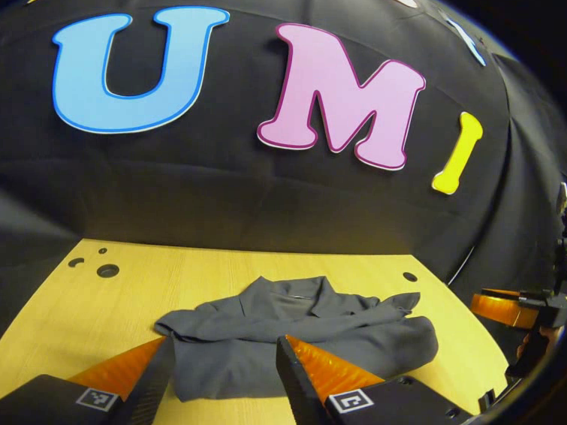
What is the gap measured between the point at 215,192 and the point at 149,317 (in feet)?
1.016

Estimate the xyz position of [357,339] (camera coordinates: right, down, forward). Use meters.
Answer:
(0.151, 0.255, 0.375)

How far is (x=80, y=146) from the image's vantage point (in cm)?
32.8

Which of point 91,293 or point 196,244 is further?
point 196,244

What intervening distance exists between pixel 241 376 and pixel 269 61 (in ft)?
1.915

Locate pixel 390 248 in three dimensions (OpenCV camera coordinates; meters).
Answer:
(0.364, 0.125, 0.741)

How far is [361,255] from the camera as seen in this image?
2.375 ft

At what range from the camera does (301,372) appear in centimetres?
9.9

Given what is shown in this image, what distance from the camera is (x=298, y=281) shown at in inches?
21.08

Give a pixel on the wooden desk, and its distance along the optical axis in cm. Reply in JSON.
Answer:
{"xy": [85, 311], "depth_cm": 28.4}

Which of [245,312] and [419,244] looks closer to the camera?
[245,312]

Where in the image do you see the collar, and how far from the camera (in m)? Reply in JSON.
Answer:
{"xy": [290, 287], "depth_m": 0.512}

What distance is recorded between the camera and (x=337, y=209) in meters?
0.580

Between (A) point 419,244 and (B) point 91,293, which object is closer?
(B) point 91,293

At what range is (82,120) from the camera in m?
0.295

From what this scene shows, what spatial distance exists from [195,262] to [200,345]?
0.836ft

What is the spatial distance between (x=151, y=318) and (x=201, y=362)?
13.1 centimetres

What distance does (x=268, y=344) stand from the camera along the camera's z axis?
34.7 cm

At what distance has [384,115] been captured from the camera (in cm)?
45.0
